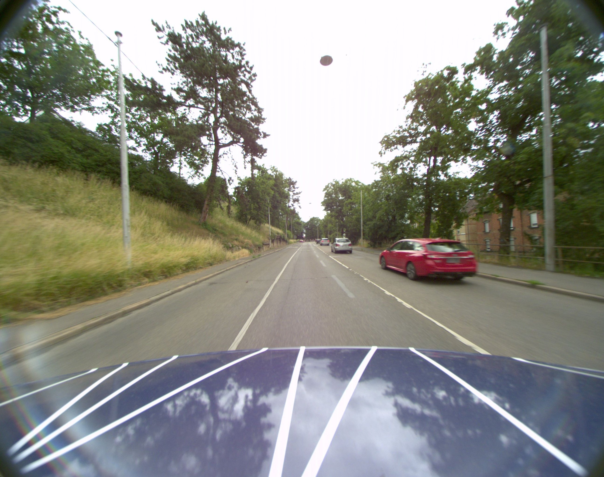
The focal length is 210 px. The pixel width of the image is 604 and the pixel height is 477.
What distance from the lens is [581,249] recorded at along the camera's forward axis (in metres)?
7.47

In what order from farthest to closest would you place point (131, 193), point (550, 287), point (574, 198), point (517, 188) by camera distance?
1. point (131, 193)
2. point (517, 188)
3. point (574, 198)
4. point (550, 287)

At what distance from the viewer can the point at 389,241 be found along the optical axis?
2656 centimetres

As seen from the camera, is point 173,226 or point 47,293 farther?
point 173,226

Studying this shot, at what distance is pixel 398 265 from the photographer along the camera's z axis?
27.3 ft

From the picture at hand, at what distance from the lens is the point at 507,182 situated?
403 inches

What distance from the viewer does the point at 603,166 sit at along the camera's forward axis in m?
7.52

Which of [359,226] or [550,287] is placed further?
[359,226]

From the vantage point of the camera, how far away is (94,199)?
45.5 ft

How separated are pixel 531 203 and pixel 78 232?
61.7 feet

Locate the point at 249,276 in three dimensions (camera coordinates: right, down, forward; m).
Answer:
(-2.56, 1.69, 10.20)

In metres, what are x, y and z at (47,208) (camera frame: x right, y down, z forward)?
(-13.53, -1.72, 11.21)

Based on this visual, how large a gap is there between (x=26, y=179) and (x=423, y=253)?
2106cm

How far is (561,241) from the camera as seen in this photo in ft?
25.9

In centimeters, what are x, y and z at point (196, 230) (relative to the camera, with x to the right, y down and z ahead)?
(-978, -91, 1946)

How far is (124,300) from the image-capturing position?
20.7ft

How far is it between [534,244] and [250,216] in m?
31.3

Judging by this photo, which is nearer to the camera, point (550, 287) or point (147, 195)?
point (550, 287)

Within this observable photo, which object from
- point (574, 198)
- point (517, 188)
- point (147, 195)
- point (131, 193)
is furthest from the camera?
point (147, 195)

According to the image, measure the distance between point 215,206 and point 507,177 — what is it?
2575 centimetres

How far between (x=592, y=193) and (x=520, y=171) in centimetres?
250

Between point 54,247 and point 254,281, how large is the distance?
6.15m

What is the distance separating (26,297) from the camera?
4563mm
